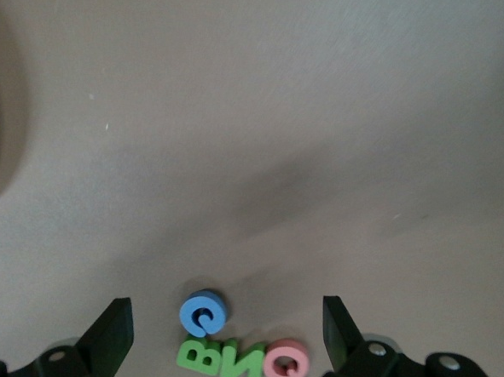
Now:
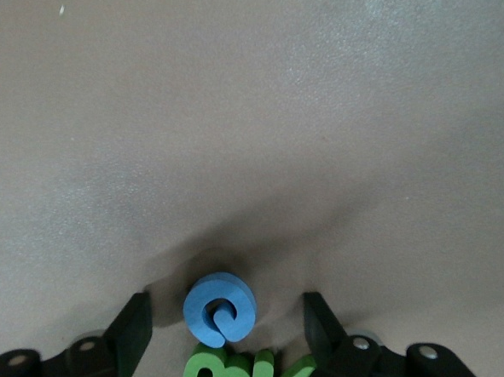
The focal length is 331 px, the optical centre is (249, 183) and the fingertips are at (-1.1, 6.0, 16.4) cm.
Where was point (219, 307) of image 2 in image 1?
[202, 313]
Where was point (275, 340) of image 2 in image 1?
[238, 333]
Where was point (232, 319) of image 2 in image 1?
[210, 320]
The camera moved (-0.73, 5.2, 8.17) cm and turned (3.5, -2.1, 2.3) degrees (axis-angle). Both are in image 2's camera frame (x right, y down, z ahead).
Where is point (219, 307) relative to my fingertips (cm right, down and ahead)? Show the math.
In image 1: (202, 313)
Lens distortion: small
Corrected for the turn = (202, 313) rotated by (-3.5, 2.1, -2.3) degrees = (219, 338)
Parallax in y = 338 - 307 = 31 px
Pixels from centre = 338 - 183 = 155 px
Depth = (focal length * move down - pixels from centre * move ahead) / parallax = (331 * 5.2 - 155 * 8.17) / 31 = (1721.2 - 1266.35) / 31 = 454.85 / 31 = 14.7 cm
Right of the camera = (x - centre x) * depth / focal length = (219 - 249) * 14.7 / 331 = -1.3 cm
Down from the camera = (y - centre y) * depth / focal length = (307 - 183) * 14.7 / 331 = 5.5 cm
From the fingertips = (right, down, depth) - fingertips = (-1.3, 5.5, 14.7) - (-1.1, 6.0, 16.4) = (-0.2, -0.5, -1.7) cm
Between the fingers? yes
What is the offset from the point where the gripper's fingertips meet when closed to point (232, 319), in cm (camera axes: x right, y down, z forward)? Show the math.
In image 1: (210, 320)
Lens distortion: small
Corrected for the turn = (210, 320) rotated by (-3.5, 2.1, -2.3) degrees = (227, 345)
Parallax in y = 345 - 319 = 26 px
Pixels from centre = 345 - 183 = 162 px
Depth = (focal length * move down - pixels from centre * move ahead) / parallax = (331 * 5.2 - 162 * 8.17) / 26 = (1721.2 - 1323.54) / 26 = 397.66 / 26 = 15.3 cm
Right of the camera = (x - centre x) * depth / focal length = (232 - 249) * 15.3 / 331 = -0.8 cm
Down from the camera = (y - centre y) * depth / focal length = (319 - 183) * 15.3 / 331 = 6.3 cm
From the fingertips = (right, down, depth) - fingertips = (-0.8, 6.3, 15.3) - (-1.1, 6.0, 16.4) = (0.3, 0.3, -1.1) cm
Between the fingers? yes
